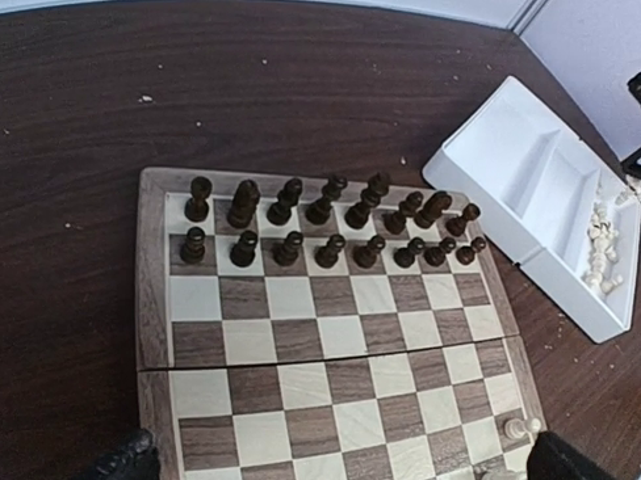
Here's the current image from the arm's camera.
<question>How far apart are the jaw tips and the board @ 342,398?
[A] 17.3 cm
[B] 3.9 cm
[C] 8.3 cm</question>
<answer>A</answer>
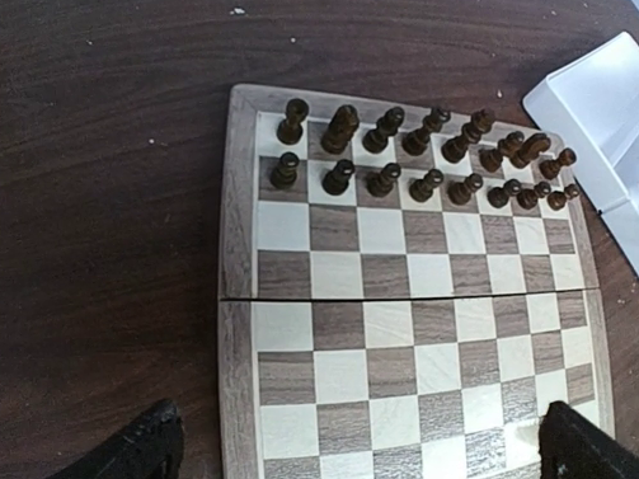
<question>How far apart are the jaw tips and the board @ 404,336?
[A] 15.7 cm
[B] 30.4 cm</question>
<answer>A</answer>
